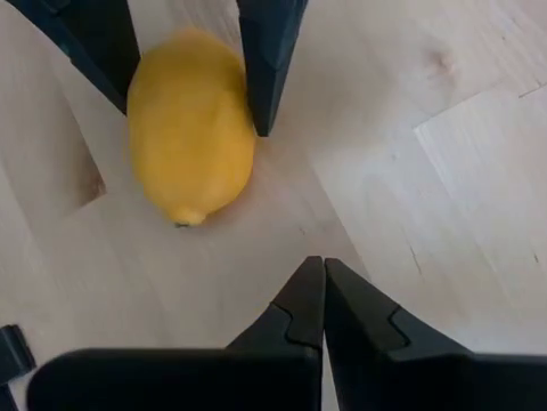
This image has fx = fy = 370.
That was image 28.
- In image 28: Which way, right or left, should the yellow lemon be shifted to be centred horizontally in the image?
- Right.
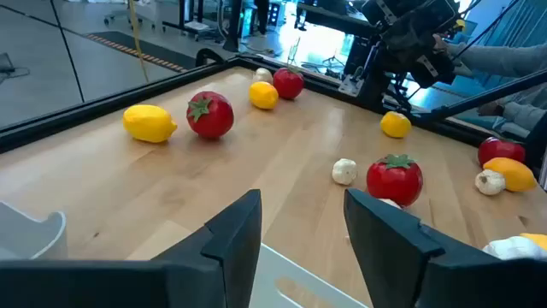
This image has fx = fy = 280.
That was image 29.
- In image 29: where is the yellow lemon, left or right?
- Left.
